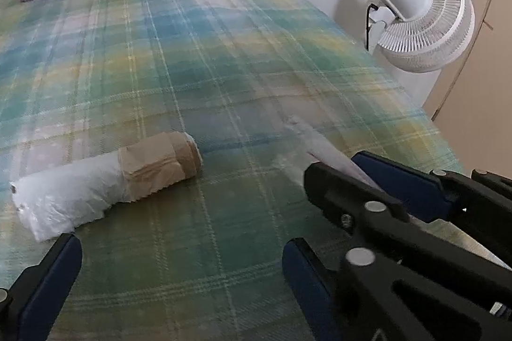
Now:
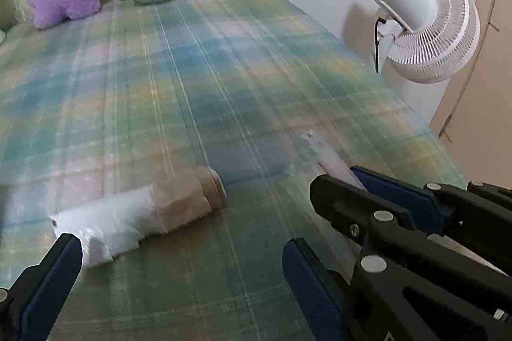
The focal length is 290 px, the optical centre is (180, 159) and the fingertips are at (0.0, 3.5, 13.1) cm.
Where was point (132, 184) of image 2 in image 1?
[100, 150]
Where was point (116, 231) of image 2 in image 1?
[79, 199]
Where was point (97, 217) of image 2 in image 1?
[60, 184]
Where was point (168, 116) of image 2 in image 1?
[144, 81]
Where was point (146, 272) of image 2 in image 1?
[110, 245]
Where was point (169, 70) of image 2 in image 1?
[149, 37]
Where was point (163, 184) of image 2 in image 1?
[133, 148]
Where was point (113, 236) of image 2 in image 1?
[77, 205]
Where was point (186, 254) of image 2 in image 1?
[155, 226]
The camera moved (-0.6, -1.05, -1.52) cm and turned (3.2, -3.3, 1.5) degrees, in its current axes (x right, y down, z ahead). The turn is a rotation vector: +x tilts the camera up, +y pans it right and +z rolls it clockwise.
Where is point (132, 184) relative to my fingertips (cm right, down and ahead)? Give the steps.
In image 1: (100, 150)
Lens distortion: small
With the camera's turn undone = (100, 150) rotated by (-3.2, 3.3, -1.5) degrees = (118, 168)
Shift in y = 168 - 184 = -16 px
Pixels from centre = 168 - 159 = 9 px
Depth = (focal length * move down - pixels from centre * move ahead) / shift = (290 * (-1.05) - 9 * (-1.52)) / (-16) = (-304.5 - (-13.68)) / (-16) = -290.82 / (-16) = 18.2 cm
Right of the camera = (x - centre x) * depth / focal length = (132 - 180) * 18.2 / 290 = -3.0 cm
Down from the camera = (y - centre y) * depth / focal length = (184 - 159) * 18.2 / 290 = 1.6 cm
From the fingertips = (right, down, depth) - fingertips = (-3.0, 1.6, 18.2) - (0.0, 3.5, 13.1) = (-3.0, -1.9, 5.1) cm
Between the fingers? no
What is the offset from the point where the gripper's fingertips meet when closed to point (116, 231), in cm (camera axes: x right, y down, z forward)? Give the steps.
In image 1: (79, 199)
Lens distortion: too large to triangulate
Depth ≈ 14.2 cm
Right of the camera ≈ -3.3 cm
Down from the camera ≈ 3.7 cm
From the fingertips = (right, down, depth) - fingertips = (-3.3, 3.7, 14.2) - (0.0, 3.5, 13.1) = (-3.3, 0.2, 1.1) cm
Between the fingers? maybe
